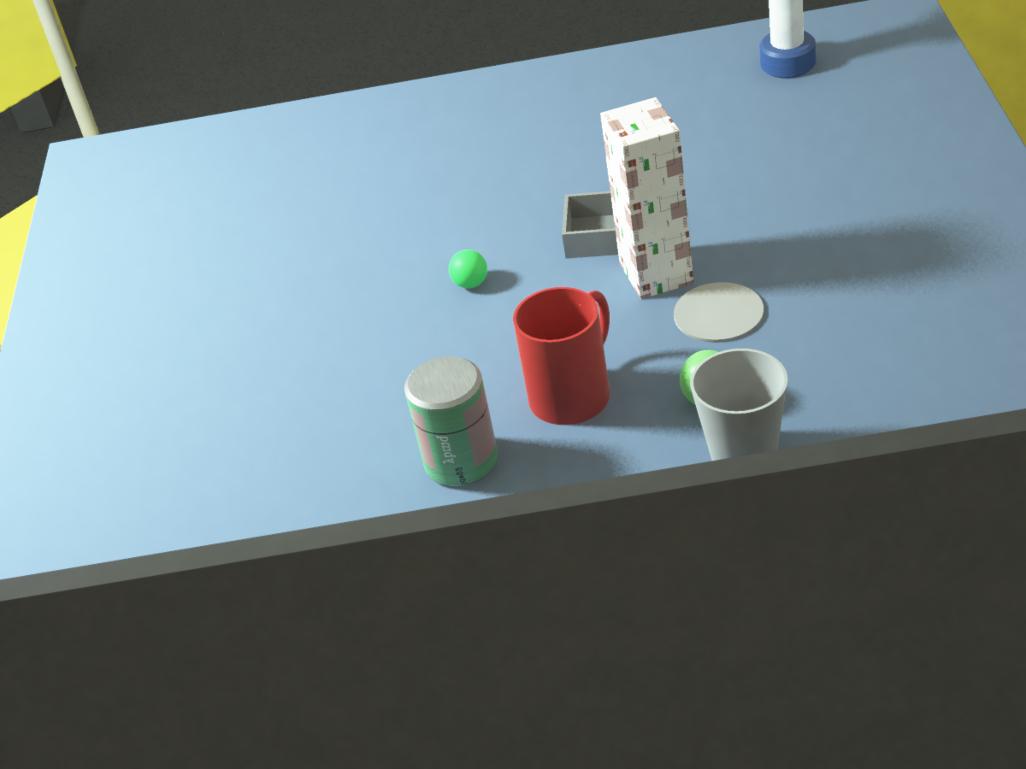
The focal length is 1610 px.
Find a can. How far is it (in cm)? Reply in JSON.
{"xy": [451, 420], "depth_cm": 149.8}
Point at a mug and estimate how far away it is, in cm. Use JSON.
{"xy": [567, 363], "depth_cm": 154.9}
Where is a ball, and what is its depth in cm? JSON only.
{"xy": [468, 268], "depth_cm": 175.9}
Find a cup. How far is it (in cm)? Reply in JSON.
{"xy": [740, 391], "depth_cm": 152.9}
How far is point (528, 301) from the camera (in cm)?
158.6
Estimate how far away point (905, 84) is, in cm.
196.5
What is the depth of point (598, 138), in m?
1.974
